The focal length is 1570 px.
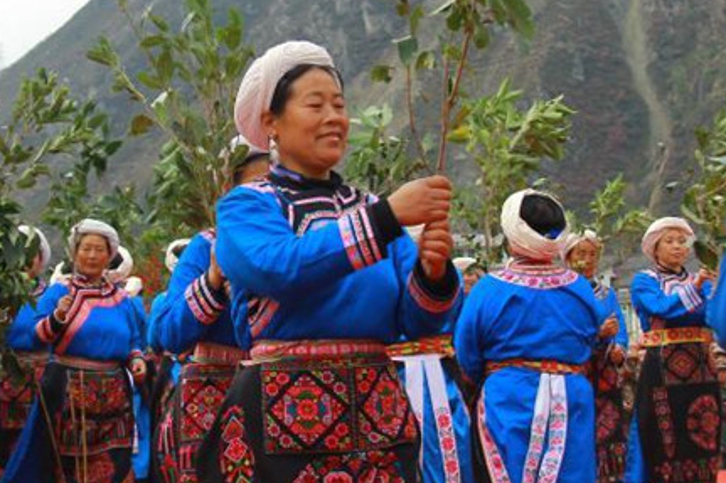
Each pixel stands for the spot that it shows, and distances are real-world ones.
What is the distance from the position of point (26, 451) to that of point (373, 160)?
158 inches

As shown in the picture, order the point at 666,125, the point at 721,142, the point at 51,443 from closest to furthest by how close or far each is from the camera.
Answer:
the point at 51,443
the point at 721,142
the point at 666,125

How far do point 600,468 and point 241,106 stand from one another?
7077mm

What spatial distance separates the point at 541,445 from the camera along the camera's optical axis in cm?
698

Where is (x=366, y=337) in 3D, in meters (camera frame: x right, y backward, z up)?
(0.01, -4.04, -0.24)

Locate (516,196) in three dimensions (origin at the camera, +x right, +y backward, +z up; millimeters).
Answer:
(719, -7489, 216)

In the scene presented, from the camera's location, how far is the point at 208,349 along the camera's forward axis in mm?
6705

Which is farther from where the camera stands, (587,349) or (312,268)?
(587,349)

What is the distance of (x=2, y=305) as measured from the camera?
280 inches

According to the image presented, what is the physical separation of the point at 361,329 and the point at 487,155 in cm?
1039

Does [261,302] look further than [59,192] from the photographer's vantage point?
No

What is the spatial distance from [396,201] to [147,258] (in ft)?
42.7

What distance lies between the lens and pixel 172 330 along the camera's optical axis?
579 centimetres

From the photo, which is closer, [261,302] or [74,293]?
[261,302]

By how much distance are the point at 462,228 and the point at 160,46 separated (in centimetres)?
1143

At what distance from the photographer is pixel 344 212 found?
4.03 metres

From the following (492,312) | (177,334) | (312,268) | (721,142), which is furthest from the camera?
(721,142)

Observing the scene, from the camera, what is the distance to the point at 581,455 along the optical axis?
23.1ft

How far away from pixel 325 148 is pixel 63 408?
5681mm

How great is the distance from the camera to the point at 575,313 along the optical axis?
285 inches

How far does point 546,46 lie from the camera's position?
68.0 meters

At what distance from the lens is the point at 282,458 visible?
155 inches

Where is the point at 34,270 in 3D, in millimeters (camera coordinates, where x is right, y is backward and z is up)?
(-1788, -8484, -159)
